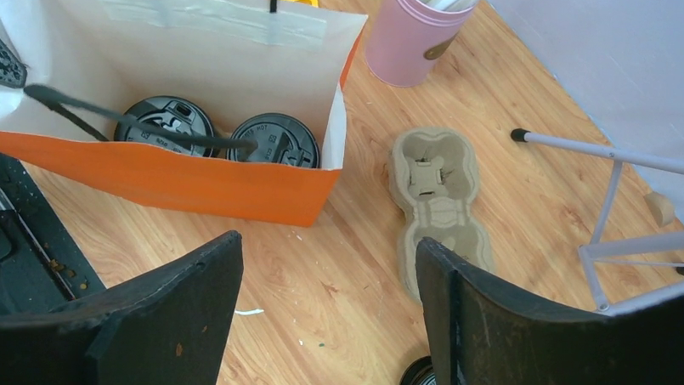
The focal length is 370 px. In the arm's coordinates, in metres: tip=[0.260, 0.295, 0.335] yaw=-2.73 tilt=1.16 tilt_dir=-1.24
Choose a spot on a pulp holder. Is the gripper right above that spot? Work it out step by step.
Pulp holder: at (432, 159)
Where the gripper would land: (293, 280)
Error right in the image ≈ 0.178 m
Error up in the image ≈ 0.158 m
Image right, in the arm's axes = (cos(yaw), sin(yaw)) = (cos(-2.73), sin(-2.73)) = (-0.916, -0.400)
Image up, in the arm's axes = (-sin(yaw), cos(yaw)) = (0.400, -0.916)
Move = error right × image right + error up × image up = 0.178 × (-0.916, -0.400) + 0.158 × (0.400, -0.916) = (-0.100, -0.216) m
New position = tip + move = (0.260, 0.295) + (-0.100, -0.216) = (0.160, 0.079) m
Distance to move = √((-0.100)² + (-0.216)²) = 0.238 m
Lined up (within 0.02 m)? 0.238 ≥ 0.02, so no
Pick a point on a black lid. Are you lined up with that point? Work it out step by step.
Black lid: at (279, 133)
Where the gripper would land: (293, 280)
Error right in the image ≈ -0.024 m
Error up in the image ≈ 0.130 m
Image right, in the arm's axes = (cos(yaw), sin(yaw)) = (cos(-2.73), sin(-2.73)) = (-0.916, -0.400)
Image up, in the arm's axes = (-sin(yaw), cos(yaw)) = (0.400, -0.916)
Move = error right × image right + error up × image up = -0.024 × (-0.916, -0.400) + 0.130 × (0.400, -0.916) = (0.074, -0.109) m
New position = tip + move = (0.260, 0.295) + (0.074, -0.109) = (0.334, 0.186) m
Distance to move = √(0.074² + (-0.109)²) = 0.132 m
Lined up (within 0.02 m)? 0.132 ≥ 0.02, so no
